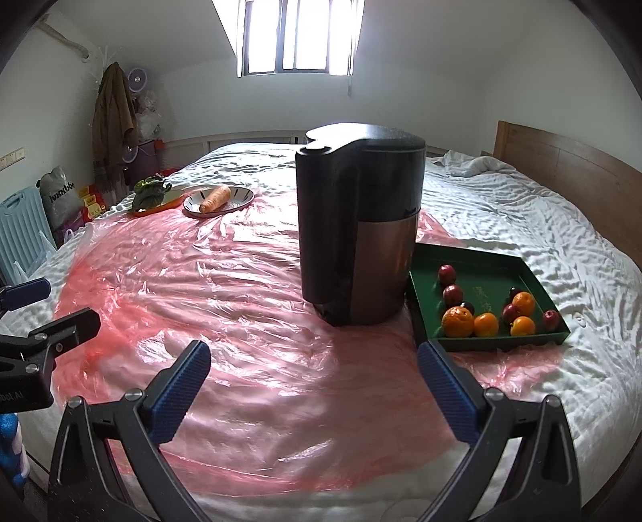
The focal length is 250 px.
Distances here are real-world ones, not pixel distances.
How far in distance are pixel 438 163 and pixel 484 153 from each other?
2.737 ft

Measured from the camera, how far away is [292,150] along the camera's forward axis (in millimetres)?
1253

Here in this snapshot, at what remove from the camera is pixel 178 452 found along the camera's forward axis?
137 millimetres

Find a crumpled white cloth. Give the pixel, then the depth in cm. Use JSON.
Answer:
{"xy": [477, 164], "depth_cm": 102.2}

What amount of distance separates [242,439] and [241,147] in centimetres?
150.0

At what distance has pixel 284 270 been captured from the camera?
390mm

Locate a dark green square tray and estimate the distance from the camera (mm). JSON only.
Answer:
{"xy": [477, 261], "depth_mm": 424}

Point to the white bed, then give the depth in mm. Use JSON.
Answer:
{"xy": [521, 224], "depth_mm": 624}

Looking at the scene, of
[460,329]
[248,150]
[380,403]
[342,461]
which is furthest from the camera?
[248,150]

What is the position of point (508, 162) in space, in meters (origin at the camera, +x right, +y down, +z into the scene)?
(1.358, -0.747, 1.199)

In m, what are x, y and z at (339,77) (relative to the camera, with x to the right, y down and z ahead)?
(0.203, -1.551, 1.554)

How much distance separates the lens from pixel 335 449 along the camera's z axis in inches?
6.23

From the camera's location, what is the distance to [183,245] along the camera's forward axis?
42.8 centimetres

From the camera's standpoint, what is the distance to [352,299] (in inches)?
11.51

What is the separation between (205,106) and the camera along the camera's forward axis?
1707 mm

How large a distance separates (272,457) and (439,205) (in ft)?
2.457

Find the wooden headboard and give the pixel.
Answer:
(569, 160)

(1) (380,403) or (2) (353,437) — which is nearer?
(2) (353,437)

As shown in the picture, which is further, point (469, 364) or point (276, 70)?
point (276, 70)

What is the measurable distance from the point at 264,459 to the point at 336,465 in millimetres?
56

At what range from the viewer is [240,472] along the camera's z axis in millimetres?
134
